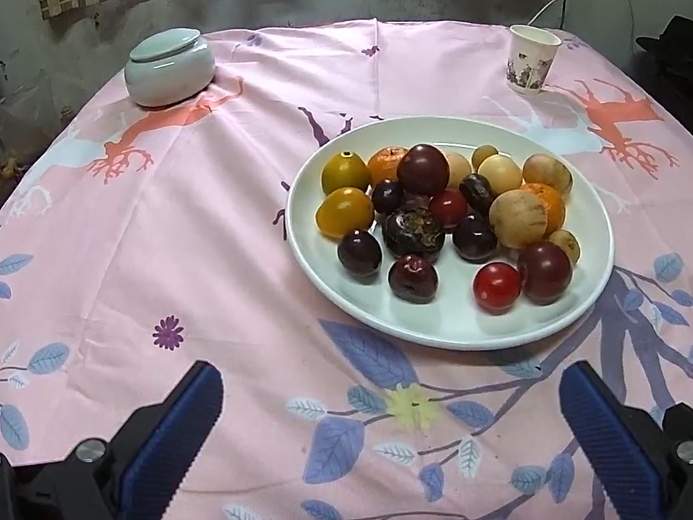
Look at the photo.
[INFO] depth of the red tomato at (497, 283): 26.5 centimeters.
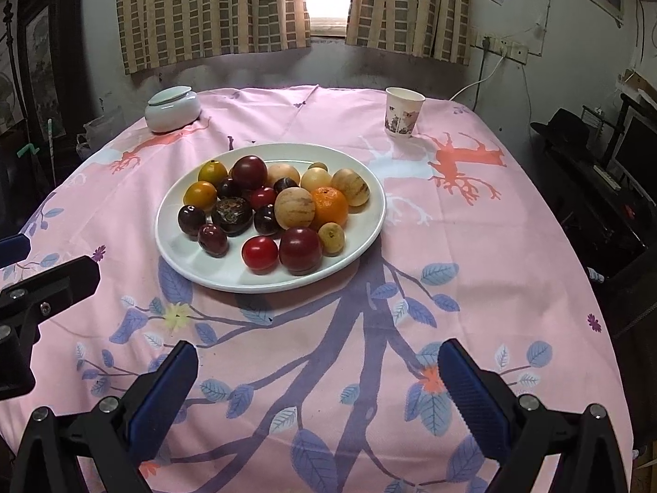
[INFO] depth of the speckled yellow fruit at (293, 205): 25.6 centimeters.
